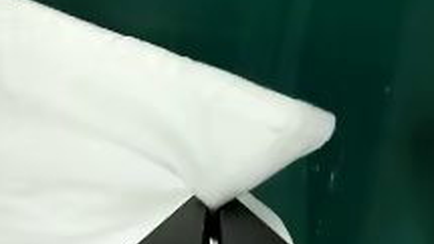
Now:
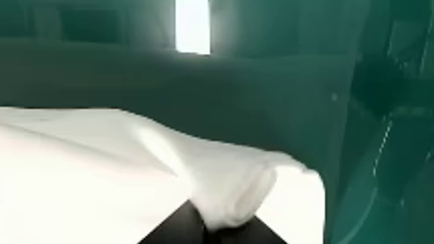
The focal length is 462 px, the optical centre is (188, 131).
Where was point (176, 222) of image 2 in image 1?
on the gripper
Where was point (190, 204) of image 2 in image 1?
on the gripper
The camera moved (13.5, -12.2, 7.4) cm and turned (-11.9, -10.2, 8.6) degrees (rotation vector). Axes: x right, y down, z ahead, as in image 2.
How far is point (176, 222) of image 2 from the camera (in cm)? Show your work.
In image 1: it moves with the camera, so can't triangulate
Depth ≈ 13.3 cm
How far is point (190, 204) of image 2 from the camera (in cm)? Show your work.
In image 1: it moves with the camera, so can't triangulate
Depth ≈ 14.8 cm
